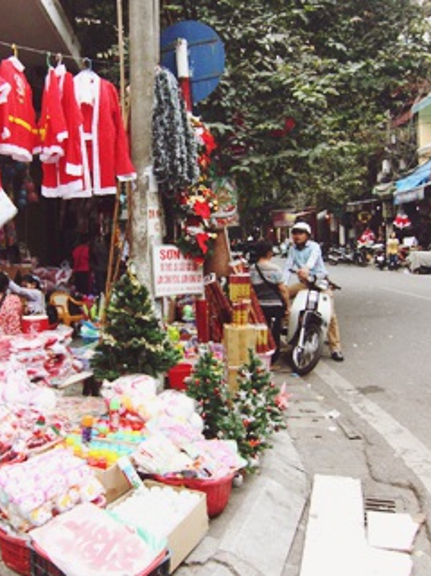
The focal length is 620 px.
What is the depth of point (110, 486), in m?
3.447
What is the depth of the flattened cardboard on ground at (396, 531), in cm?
357.4
